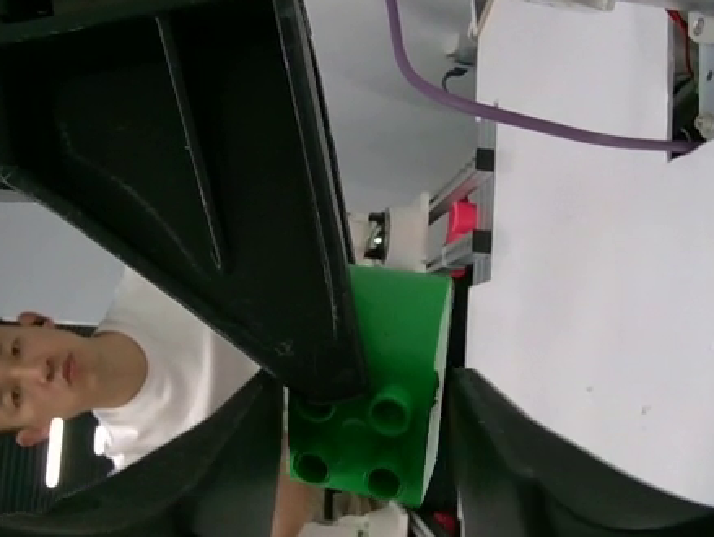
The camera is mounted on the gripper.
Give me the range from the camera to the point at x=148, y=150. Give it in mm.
123
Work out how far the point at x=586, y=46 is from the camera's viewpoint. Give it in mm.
578
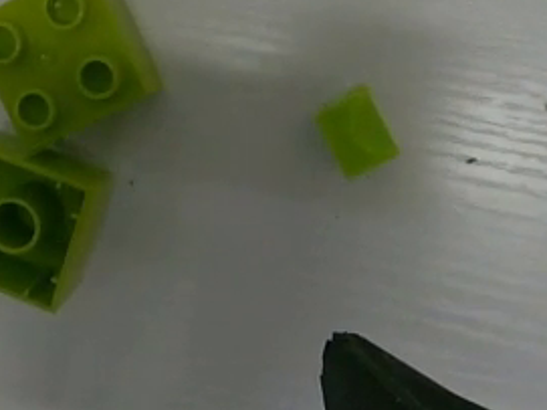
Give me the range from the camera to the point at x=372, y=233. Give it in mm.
192
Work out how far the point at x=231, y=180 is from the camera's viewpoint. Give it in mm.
191
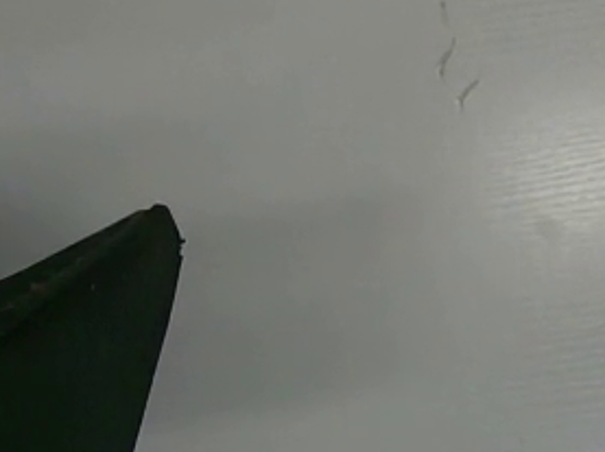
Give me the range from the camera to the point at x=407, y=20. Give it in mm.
362
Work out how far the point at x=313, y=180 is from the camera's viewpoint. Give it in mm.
370
